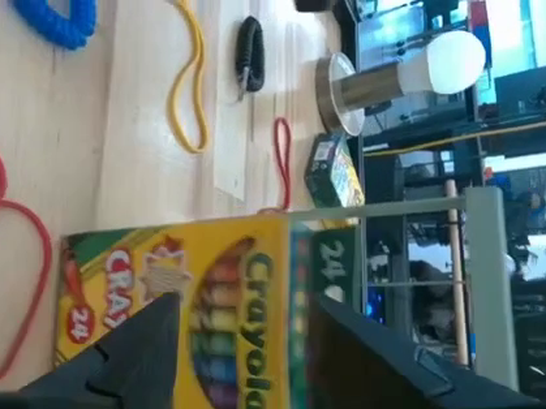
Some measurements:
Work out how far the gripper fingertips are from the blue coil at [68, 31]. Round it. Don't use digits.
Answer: fourteen centimetres
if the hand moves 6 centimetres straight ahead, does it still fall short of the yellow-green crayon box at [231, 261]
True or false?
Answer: false
